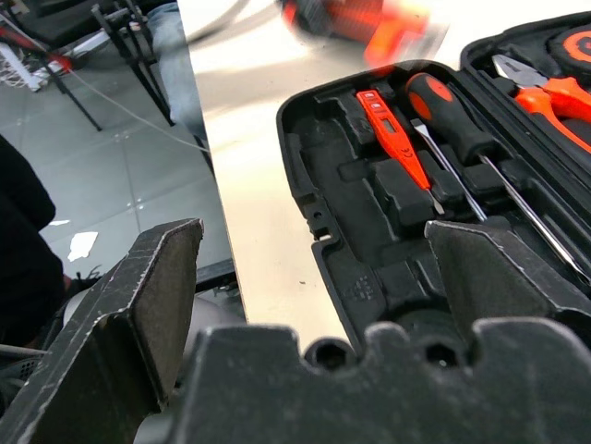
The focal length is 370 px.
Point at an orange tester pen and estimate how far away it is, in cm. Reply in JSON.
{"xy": [393, 129], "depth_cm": 25.4}
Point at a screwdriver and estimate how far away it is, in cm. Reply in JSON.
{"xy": [461, 119], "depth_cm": 24.4}
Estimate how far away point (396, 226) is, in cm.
22.0
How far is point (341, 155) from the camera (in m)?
0.270
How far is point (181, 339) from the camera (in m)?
0.079
